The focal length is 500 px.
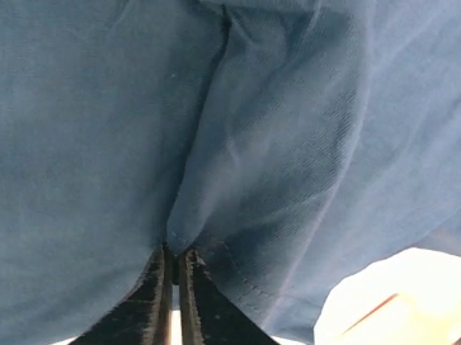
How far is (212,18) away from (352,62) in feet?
0.13

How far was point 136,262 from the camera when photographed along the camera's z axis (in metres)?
0.15

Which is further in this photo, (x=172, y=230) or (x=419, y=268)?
(x=419, y=268)

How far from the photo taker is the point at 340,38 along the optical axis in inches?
5.16

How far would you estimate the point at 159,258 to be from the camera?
130 millimetres

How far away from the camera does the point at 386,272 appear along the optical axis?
0.892 ft

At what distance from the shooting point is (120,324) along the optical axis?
0.09 m

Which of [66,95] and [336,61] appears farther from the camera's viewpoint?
[336,61]

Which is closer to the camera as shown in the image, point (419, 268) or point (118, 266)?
point (118, 266)

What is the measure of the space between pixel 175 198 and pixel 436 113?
107mm

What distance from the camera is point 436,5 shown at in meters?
0.16

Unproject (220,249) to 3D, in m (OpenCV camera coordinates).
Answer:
(-0.003, 0.024, 0.154)

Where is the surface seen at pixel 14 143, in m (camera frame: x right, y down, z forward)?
(-0.049, -0.007, 0.110)

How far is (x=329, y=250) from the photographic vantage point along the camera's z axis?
0.20m

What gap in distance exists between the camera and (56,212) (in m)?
0.12

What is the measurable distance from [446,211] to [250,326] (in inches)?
6.54

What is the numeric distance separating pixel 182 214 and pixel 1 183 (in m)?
0.05

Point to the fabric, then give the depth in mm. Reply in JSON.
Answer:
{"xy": [32, 113], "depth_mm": 109}
